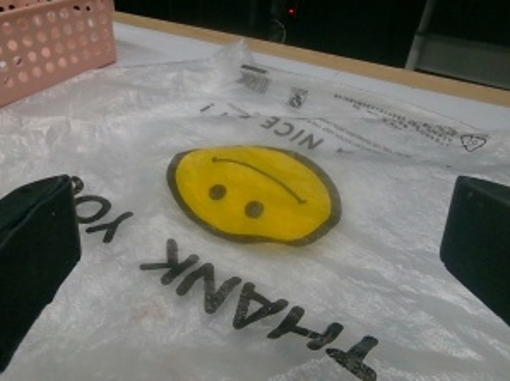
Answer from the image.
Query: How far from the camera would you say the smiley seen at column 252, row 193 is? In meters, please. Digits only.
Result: 0.242
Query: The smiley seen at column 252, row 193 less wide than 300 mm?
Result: yes
